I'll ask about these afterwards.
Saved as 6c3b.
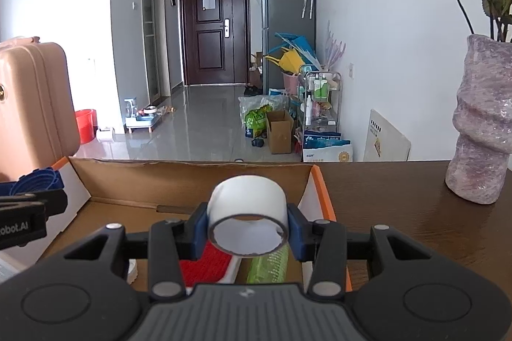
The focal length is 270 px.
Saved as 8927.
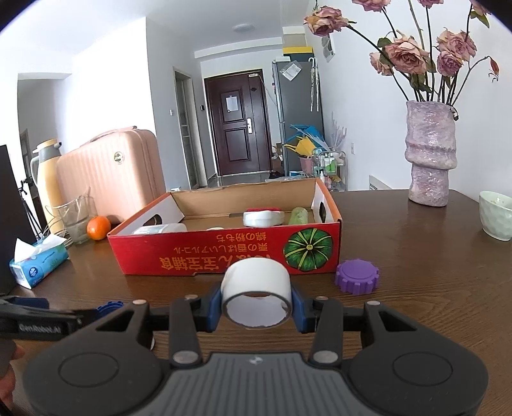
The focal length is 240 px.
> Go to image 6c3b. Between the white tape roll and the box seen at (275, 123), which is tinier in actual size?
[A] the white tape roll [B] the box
A
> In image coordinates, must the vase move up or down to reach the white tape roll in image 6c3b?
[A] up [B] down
B
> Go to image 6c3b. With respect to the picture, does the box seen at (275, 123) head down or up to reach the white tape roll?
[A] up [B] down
B
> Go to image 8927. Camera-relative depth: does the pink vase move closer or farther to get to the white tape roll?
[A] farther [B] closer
B
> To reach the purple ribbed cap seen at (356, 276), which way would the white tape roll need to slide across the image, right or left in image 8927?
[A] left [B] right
B
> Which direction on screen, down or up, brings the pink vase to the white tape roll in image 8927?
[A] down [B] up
A
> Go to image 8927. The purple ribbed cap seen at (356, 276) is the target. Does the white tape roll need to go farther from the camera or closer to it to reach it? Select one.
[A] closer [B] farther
B
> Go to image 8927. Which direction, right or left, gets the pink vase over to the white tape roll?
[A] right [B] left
B
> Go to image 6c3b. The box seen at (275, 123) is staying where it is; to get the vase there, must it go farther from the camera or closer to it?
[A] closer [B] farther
B
